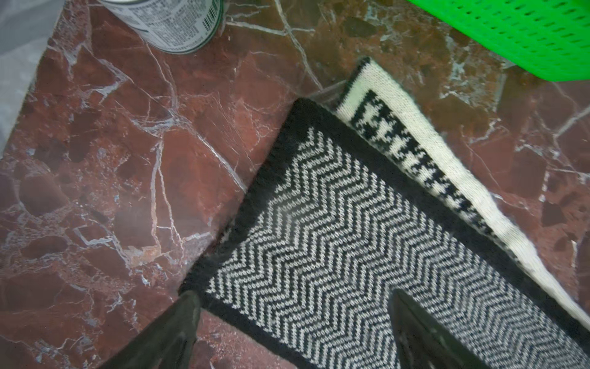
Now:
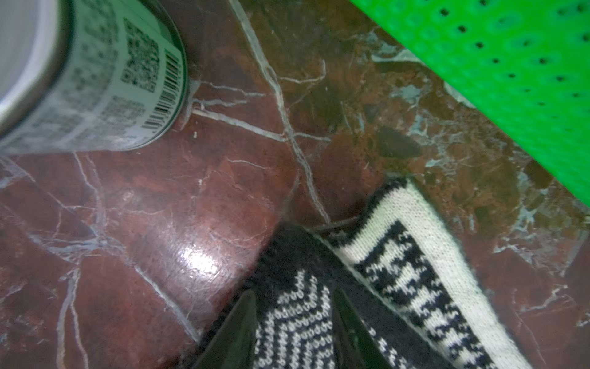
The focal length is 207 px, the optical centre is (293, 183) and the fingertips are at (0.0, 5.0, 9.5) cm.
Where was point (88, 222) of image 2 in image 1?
[167, 106]
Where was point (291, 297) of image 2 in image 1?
[306, 145]
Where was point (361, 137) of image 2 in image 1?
[334, 26]
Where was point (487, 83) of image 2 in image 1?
out of view
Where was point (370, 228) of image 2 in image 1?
[353, 95]
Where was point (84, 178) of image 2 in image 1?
[163, 76]
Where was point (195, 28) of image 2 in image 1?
out of view
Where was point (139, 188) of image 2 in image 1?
[197, 78]
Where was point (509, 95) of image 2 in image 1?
out of view
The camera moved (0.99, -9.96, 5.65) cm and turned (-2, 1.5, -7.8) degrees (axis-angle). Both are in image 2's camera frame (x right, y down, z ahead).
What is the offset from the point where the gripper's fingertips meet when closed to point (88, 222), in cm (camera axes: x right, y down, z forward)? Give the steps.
Match in image 1: (167, 106)
Lens distortion: small
Corrected for the turn = (167, 106) rotated by (2, -1.5, 7.8) degrees = (170, 79)
Disparity in y = 79 - 222 = -143 px
Pixels from centre = 79 - 183 = -104 px
Depth = (focal length · move down - pixels from centre · move ahead) / disparity = (207 · (-9.96) - (-104) · 5.65) / (-143) = (-2061.72 - (-587.6)) / (-143) = -1474.12 / (-143) = 10.3 cm
Right of the camera ≈ -10.3 cm
Down from the camera ≈ 1.8 cm
Offset = (right, down, depth) - fingertips = (-10.3, 1.8, 10.3) - (0.0, 5.0, 9.5) = (-10.3, -3.2, 0.8) cm
Between the fingers? no
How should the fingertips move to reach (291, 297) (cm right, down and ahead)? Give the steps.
Match in image 1: (306, 145)
Lens distortion: small
Corrected for the turn = (306, 145) rotated by (2, -1.5, 7.8) degrees = (306, 139)
Disparity in y = 139 - 297 = -158 px
Pixels from centre = 139 - 183 = -44 px
Depth = (focal length · move down - pixels from centre · move ahead) / disparity = (207 · (-9.96) - (-44) · 5.65) / (-158) = (-2061.72 - (-248.6)) / (-158) = -1813.12 / (-158) = 11.5 cm
Right of the camera ≈ -0.1 cm
Down from the camera ≈ 6.0 cm
Offset = (right, down, depth) - fingertips = (-0.1, 6.0, 11.5) - (0.0, 5.0, 9.5) = (-0.1, 1.0, 2.0) cm
Between the fingers? maybe
